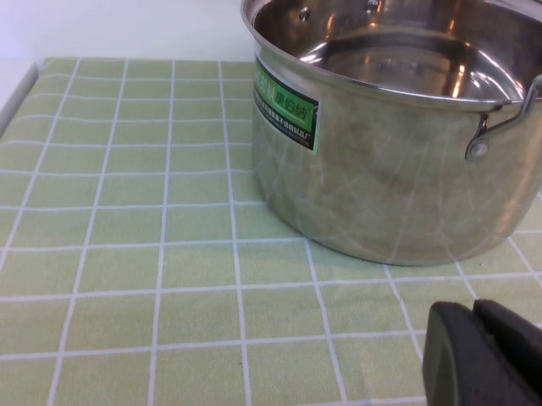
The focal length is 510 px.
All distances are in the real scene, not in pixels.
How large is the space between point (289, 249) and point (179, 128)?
187 millimetres

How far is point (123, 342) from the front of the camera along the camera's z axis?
29.2 centimetres

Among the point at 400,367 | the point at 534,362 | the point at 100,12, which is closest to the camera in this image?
the point at 534,362

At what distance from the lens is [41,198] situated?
0.389 m

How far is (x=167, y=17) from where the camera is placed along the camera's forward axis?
568 mm

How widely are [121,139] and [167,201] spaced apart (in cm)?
10.2

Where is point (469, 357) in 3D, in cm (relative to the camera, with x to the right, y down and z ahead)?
(3.4, 2.5, 8.6)

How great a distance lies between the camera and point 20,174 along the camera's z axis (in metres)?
0.411

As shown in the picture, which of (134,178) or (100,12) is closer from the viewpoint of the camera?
(134,178)

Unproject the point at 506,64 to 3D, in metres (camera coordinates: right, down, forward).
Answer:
(0.192, -0.117, 0.414)

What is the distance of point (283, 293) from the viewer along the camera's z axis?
0.328 m

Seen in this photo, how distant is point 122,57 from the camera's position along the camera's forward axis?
0.593m

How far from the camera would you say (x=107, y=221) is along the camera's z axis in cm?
37.4

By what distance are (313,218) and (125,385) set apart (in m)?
0.158

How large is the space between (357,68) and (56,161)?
27.9 centimetres

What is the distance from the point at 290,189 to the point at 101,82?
0.972 ft

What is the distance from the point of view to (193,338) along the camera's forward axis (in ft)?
0.972

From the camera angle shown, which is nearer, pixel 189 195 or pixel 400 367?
pixel 400 367

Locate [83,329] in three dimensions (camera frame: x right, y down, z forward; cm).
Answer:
(-10.7, 6.9, 29.8)

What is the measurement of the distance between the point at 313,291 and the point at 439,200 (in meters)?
0.096

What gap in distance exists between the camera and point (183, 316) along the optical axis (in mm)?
309

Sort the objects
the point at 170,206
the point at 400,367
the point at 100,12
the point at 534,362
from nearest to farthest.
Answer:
the point at 534,362
the point at 400,367
the point at 170,206
the point at 100,12

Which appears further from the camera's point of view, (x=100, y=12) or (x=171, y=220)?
(x=100, y=12)
